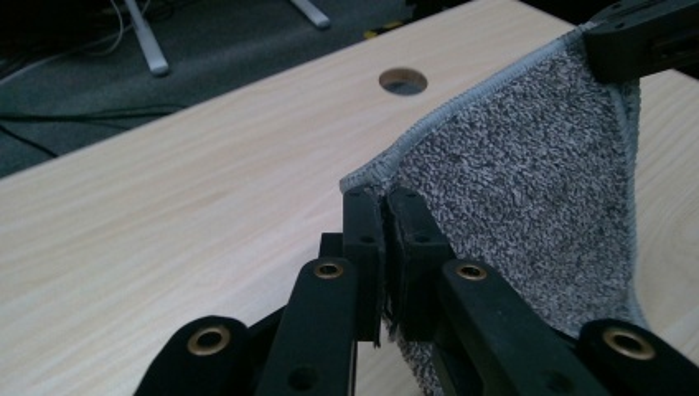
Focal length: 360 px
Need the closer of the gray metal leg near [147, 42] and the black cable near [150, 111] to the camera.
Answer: The black cable is closer.
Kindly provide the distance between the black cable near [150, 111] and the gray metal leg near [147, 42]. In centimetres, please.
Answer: Close to 45.3 centimetres.
